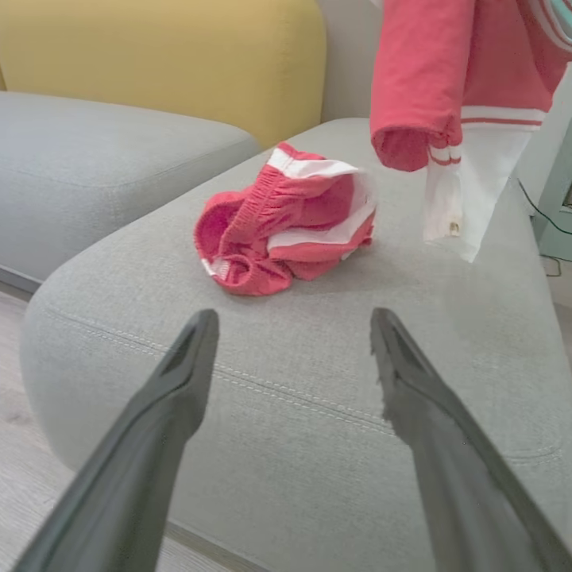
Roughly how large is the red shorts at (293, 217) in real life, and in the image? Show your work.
Actual span ≈ 16.2 cm
Edges: (215, 280), (356, 168)
Span in the image = √((356 − 215)² + (280 − 168)²) = 180 px
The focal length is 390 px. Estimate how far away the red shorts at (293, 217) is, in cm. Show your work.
Distance = focal length × actual span / span in the image = 390 × 16.2 / 180 = 35.1 cm
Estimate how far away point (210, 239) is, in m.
0.370
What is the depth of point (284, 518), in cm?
33.3
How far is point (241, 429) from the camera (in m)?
0.317
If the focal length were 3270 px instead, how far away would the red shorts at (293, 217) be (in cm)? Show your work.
Distance = focal length × actual span / span in the image = 3270 × 16.2 / 180 = 294.3 cm
